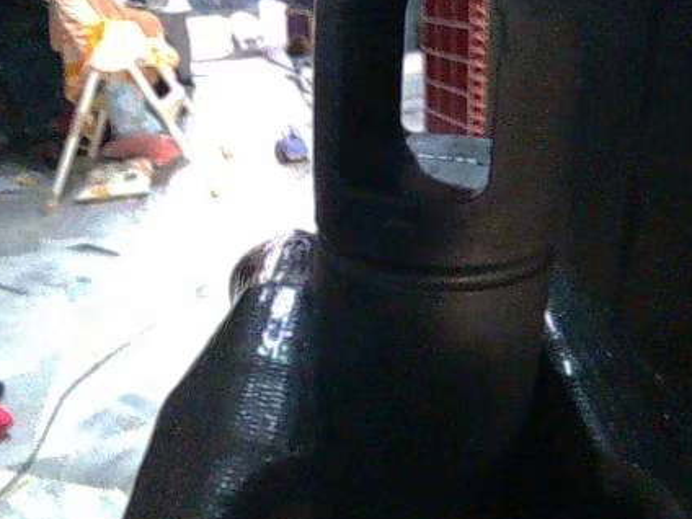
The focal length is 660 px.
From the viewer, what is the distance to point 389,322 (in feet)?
0.199

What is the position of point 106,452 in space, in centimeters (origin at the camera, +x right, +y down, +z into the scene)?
(-45.2, 36.4, 127.5)

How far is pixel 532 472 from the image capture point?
0.220ft

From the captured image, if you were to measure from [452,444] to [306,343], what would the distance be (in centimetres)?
1.7

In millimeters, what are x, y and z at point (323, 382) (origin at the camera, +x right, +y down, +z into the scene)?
(-2, 12, 66)

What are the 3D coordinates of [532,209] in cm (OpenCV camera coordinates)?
(1.7, -0.4, 5.9)

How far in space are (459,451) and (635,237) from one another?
3.409 feet

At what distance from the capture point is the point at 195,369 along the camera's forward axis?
0.069 metres

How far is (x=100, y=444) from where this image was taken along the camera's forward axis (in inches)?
50.95

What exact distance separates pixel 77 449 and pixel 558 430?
1.381 m

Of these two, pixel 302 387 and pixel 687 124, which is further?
pixel 687 124

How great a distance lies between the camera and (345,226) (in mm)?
61

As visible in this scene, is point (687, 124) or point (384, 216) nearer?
point (384, 216)

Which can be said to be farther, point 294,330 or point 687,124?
point 687,124

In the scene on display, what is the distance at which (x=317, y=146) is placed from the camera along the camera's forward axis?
6.6cm

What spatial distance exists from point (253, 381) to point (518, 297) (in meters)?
0.026

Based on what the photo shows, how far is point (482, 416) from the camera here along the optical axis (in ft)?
0.211

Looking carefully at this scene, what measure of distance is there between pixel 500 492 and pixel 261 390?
0.027 metres

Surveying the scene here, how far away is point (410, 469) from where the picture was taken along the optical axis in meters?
0.066

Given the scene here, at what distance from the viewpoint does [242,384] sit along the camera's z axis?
6.3 cm
